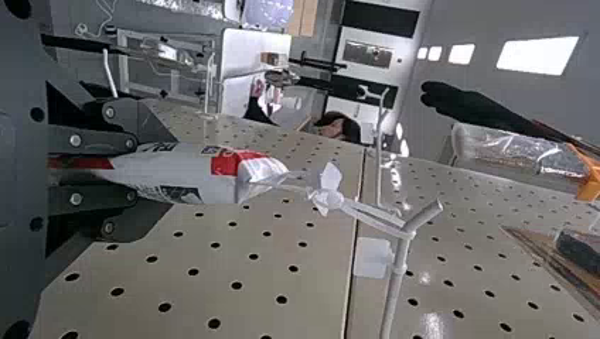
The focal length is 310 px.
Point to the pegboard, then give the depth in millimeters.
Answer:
(258, 311), 175 millimeters

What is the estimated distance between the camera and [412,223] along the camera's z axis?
107mm

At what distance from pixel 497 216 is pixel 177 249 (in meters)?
0.332

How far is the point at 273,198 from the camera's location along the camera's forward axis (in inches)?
11.78

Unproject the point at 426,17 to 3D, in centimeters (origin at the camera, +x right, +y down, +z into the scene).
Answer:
(133.4, -165.2, 334.3)

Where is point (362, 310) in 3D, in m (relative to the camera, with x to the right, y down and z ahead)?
(0.036, 0.088, 0.190)

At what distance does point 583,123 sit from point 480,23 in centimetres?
124.5

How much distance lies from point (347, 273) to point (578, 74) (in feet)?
8.255

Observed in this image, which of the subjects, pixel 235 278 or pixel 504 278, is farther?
pixel 504 278

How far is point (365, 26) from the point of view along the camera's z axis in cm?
388.1

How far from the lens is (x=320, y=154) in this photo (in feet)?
1.436

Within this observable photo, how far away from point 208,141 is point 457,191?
331 millimetres

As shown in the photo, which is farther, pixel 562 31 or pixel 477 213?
pixel 562 31

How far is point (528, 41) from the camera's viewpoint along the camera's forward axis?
2.240 meters

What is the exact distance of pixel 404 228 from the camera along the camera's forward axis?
0.110 metres

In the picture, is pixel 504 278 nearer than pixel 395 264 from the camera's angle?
No

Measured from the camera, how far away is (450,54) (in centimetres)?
300.4

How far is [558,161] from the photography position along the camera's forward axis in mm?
236
